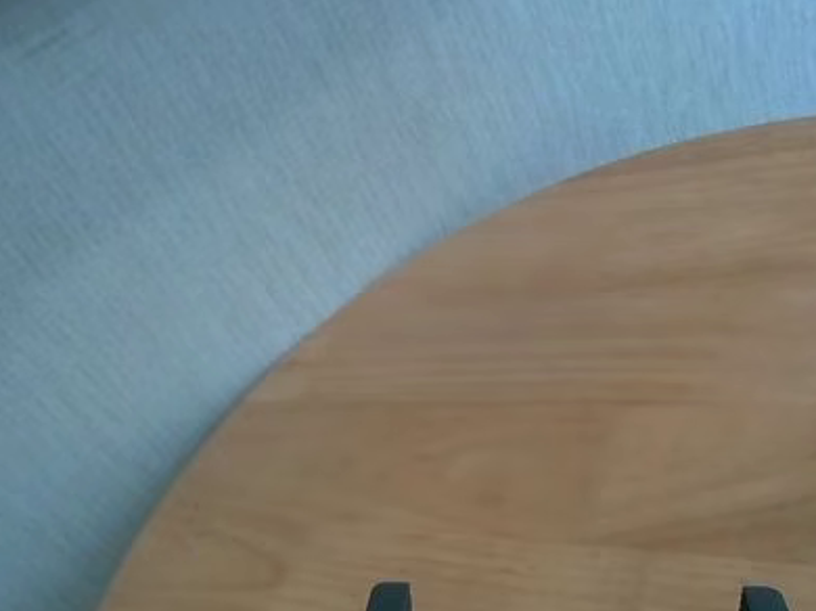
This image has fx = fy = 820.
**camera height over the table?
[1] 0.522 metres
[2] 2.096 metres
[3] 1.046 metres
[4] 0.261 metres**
4

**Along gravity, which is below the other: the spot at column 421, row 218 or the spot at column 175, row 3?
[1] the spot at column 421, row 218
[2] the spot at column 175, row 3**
1

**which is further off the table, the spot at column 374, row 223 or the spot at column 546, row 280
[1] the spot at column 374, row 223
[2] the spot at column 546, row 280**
1

